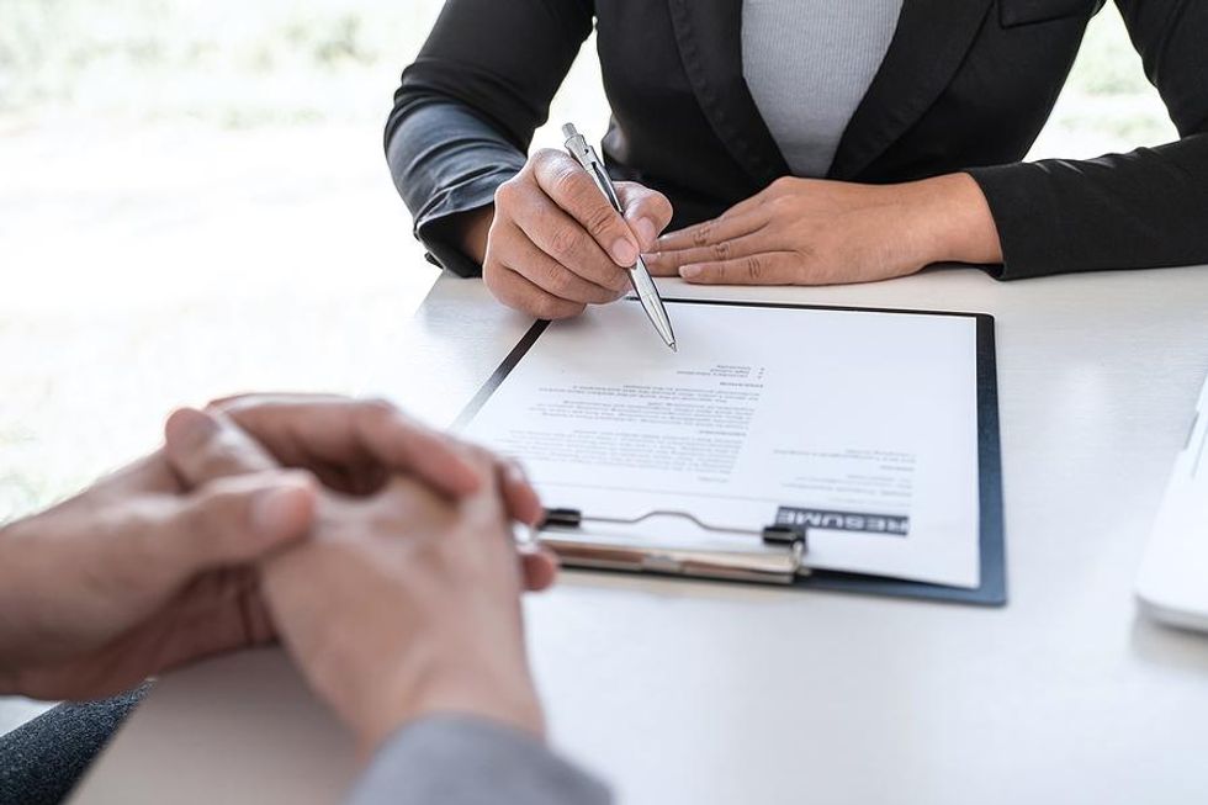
- the metal clipboard clip seen at [677, 559] major axis length: 112 millimeters
- the black clipboard seen at [986, 465] observed depth: 931 millimeters
- closer: the silver ballpoint pen seen at [639, 266] or the clipboard seen at [787, 531]: The clipboard
